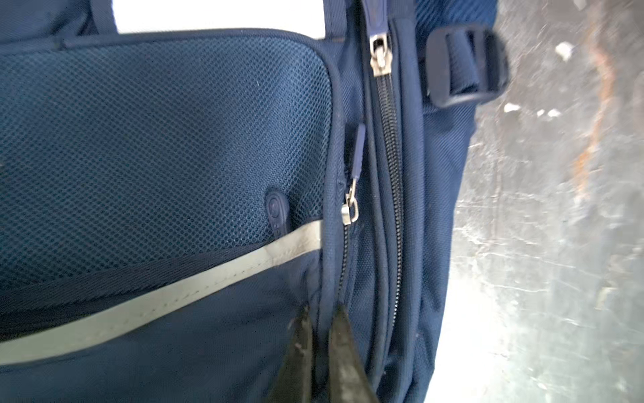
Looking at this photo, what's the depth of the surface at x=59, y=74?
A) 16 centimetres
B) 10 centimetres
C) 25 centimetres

B

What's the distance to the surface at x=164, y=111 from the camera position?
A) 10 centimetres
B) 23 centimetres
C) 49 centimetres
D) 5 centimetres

A

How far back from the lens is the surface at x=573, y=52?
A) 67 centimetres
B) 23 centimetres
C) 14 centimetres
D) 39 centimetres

C

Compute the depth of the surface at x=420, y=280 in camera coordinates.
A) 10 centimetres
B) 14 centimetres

A

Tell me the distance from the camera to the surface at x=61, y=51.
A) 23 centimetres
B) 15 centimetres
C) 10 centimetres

C

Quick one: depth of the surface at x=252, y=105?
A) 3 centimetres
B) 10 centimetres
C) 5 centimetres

B

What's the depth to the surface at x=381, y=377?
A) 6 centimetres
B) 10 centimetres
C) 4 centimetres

B

